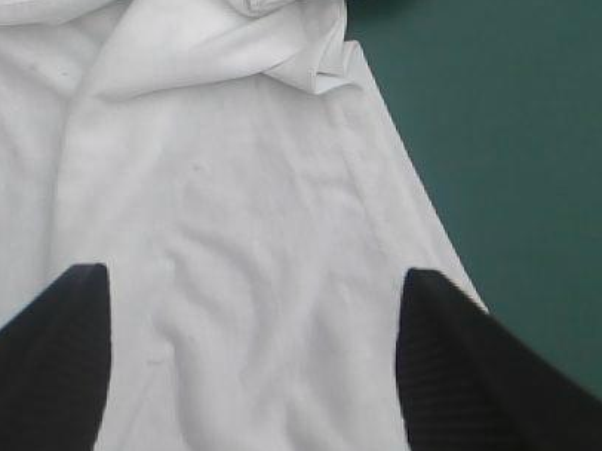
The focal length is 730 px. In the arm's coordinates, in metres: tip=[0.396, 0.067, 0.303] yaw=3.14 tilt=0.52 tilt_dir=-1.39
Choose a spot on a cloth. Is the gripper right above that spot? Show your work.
Cloth: at (15, 100)
Spot straight below the gripper: (293, 267)
Error right in the picture ≈ -0.135 m
Error up in the picture ≈ 0.078 m
Picture right, in the arm's axes = (cos(yaw), sin(yaw)) = (cos(3.14), sin(3.14)) = (-1.000, 0.002)
Picture up, in the arm's axes = (-sin(yaw), cos(yaw)) = (-0.002, -1.000)
Move = error right · picture right + error up · picture up = -0.135 · (-1.000, 0.002) + 0.078 · (-0.002, -1.000) = (0.135, -0.078) m
New position = tip + move = (0.396, 0.067) + (0.135, -0.078) = (0.531, -0.011) m
Length of the move = √(0.135² + (-0.078)²) = 0.156 m
Lined up (within 0.02 m)? 0.156 ≥ 0.02, so no
